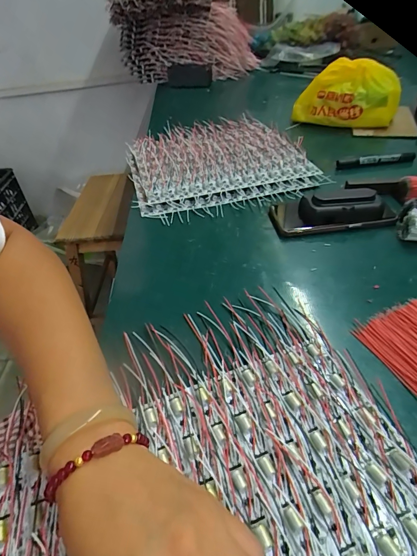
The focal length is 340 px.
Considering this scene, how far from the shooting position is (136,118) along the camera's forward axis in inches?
46.76

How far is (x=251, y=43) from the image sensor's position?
103.0 centimetres

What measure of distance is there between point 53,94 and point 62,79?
6.6cm

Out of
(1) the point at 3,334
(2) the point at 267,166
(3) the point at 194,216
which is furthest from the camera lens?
(2) the point at 267,166

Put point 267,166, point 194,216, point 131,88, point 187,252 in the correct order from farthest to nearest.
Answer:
1. point 131,88
2. point 267,166
3. point 194,216
4. point 187,252

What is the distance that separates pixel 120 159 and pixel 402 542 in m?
1.351

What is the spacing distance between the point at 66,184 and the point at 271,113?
899 millimetres

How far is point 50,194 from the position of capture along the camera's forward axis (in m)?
1.482

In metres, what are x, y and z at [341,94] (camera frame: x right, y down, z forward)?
(0.264, -0.364, 0.673)

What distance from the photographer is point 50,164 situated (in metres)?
1.434

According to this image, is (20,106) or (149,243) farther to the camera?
(20,106)

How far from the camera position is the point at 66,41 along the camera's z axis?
1132mm

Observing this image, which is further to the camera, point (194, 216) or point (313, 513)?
point (194, 216)

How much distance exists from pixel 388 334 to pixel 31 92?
1488 mm

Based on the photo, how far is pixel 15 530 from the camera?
229 mm

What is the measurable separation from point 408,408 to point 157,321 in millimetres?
240

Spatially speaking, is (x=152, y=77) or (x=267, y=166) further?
(x=152, y=77)

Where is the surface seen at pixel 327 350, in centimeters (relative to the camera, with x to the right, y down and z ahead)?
(11.1, 6.8, 31.9)

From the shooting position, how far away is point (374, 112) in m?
0.659

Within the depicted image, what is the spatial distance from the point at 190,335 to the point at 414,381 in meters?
0.205

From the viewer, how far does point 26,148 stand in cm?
141.0

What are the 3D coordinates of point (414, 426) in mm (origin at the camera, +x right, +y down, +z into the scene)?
(162, 117, 267)

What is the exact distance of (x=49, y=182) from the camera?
4.794 feet
